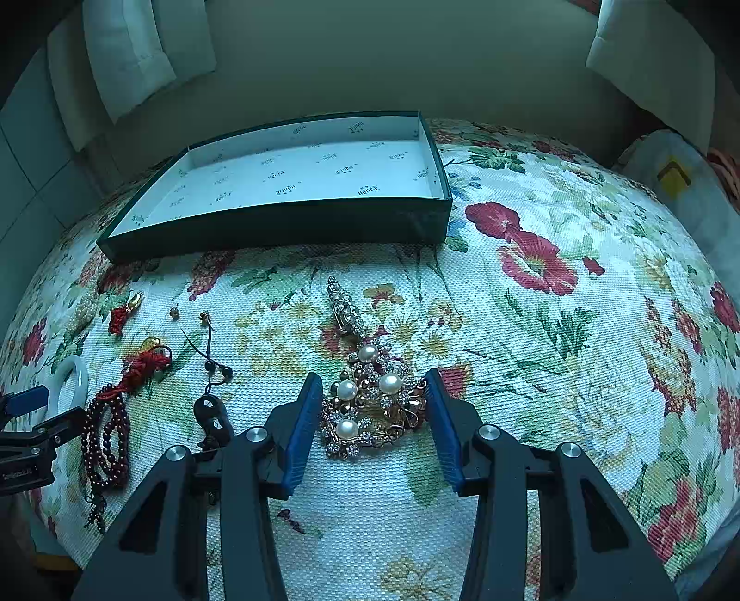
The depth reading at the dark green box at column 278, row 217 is 168 millimeters.
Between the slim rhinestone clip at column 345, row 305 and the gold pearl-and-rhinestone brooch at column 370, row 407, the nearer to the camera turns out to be the gold pearl-and-rhinestone brooch.
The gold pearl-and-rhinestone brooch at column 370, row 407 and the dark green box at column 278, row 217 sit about 127 millimeters from each other.
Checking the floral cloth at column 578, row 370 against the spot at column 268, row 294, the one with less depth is the floral cloth at column 578, row 370.
